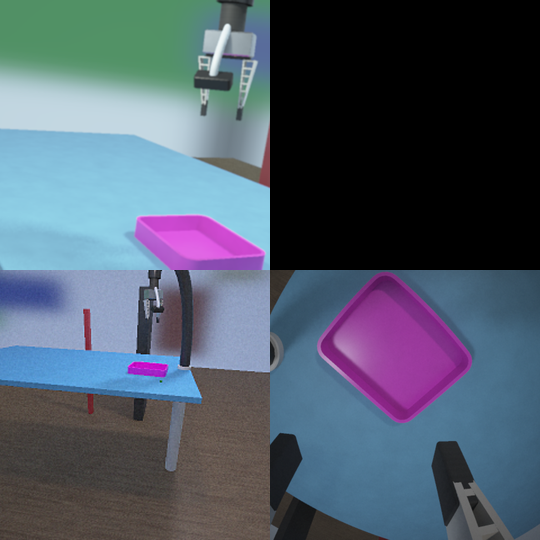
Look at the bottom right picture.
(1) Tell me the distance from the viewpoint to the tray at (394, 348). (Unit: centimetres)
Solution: The camera is 32.1cm from the tray at (394, 348).
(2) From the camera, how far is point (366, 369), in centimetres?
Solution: 33.7cm, roughly.
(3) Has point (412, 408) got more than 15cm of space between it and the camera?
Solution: yep
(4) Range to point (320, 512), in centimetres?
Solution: About 200.0cm from the camera.
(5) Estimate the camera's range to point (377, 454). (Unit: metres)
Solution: Depth: 0.433m.
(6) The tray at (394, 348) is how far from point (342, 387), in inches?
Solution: That's roughly 5.2in.
